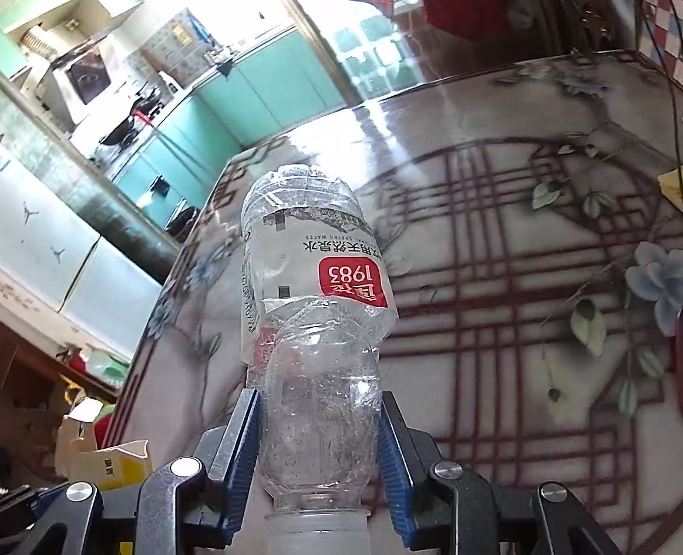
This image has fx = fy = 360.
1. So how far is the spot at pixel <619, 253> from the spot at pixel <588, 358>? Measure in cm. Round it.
Approximately 9 centimetres.
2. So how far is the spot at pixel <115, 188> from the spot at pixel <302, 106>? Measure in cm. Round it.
Approximately 155 centimetres.
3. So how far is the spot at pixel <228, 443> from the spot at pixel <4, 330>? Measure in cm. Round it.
Approximately 82 centimetres.
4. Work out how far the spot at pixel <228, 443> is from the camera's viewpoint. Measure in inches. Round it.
Approximately 3 inches.
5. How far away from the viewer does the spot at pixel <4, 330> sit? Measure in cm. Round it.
Approximately 52 centimetres.
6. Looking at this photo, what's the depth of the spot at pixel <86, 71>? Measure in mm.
Approximately 1828 millimetres.
